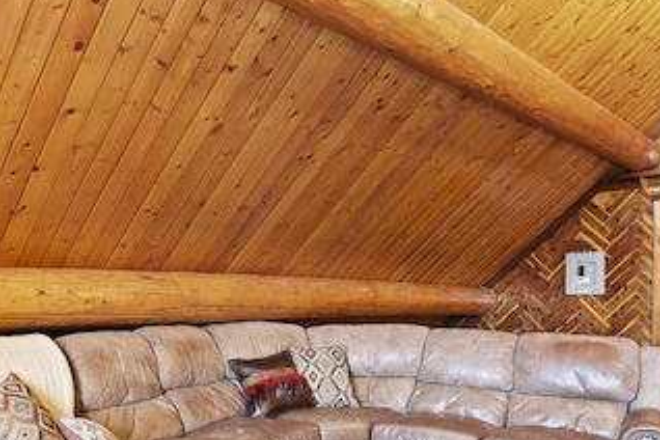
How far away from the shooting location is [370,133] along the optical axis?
424 centimetres

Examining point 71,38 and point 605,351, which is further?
point 605,351

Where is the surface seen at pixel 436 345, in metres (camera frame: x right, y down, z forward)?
(0.71, 0.86, 4.54)

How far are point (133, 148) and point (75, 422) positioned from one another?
1375 millimetres

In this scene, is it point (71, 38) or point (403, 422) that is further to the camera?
point (403, 422)

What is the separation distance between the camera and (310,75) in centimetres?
355

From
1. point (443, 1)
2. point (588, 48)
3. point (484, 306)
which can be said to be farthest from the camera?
point (484, 306)

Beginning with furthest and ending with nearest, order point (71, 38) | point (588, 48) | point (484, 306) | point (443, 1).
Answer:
point (484, 306)
point (588, 48)
point (443, 1)
point (71, 38)

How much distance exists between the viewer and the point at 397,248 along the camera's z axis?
18.8 ft

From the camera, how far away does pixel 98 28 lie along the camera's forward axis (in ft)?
8.81

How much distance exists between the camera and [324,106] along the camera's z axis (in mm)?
3809

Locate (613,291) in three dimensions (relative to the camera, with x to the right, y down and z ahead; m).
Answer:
(2.71, 0.73, 6.80)

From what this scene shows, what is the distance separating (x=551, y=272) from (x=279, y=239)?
3.62m

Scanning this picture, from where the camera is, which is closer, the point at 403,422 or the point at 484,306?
the point at 403,422

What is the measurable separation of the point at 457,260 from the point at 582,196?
4.63ft

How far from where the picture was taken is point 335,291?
547 cm

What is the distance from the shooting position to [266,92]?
348cm

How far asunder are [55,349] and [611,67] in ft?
14.3

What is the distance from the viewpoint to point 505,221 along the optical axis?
641cm

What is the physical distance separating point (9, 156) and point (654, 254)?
5830 mm

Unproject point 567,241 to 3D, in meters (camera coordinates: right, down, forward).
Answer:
(2.36, 0.26, 7.08)

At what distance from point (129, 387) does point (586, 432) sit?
248 cm

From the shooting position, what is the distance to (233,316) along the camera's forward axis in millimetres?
4630
